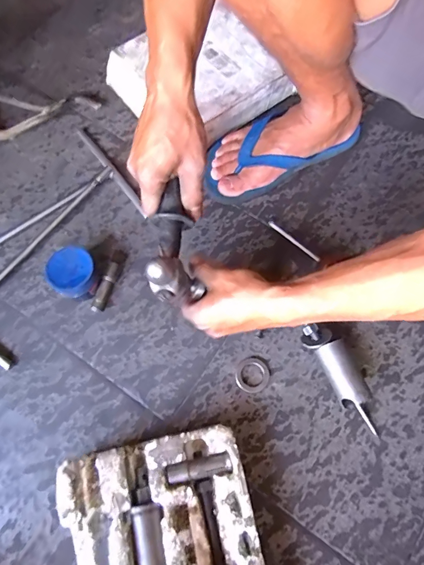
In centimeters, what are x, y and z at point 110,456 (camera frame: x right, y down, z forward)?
(-10.7, 18.4, 39.4)

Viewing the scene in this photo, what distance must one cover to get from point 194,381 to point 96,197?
1.005 feet

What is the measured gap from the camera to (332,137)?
0.536 metres

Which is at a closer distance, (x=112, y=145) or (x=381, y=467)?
(x=381, y=467)

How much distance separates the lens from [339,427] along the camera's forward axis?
0.454 meters

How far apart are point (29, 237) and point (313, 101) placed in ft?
1.402

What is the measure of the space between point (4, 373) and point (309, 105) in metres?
0.515

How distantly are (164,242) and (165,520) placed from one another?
0.923ft

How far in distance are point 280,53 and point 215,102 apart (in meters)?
0.184

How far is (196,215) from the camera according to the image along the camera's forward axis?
1.338 ft

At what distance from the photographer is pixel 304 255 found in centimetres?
52.6

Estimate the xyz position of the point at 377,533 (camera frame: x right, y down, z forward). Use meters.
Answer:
(0.185, 0.281, 0.419)

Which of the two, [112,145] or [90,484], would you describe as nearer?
[90,484]

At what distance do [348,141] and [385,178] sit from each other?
0.267 feet

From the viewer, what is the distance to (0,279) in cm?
51.1

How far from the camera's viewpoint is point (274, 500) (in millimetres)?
429

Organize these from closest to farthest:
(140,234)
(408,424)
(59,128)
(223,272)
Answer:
1. (223,272)
2. (408,424)
3. (140,234)
4. (59,128)

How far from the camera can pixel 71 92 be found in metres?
0.625

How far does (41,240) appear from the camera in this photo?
1.733ft

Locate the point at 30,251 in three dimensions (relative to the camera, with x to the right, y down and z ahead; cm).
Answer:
(-25.3, -4.3, 52.3)

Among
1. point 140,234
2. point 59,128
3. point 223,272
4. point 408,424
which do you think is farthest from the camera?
point 59,128

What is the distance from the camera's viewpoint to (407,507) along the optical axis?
42.7 cm

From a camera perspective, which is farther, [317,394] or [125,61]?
[125,61]
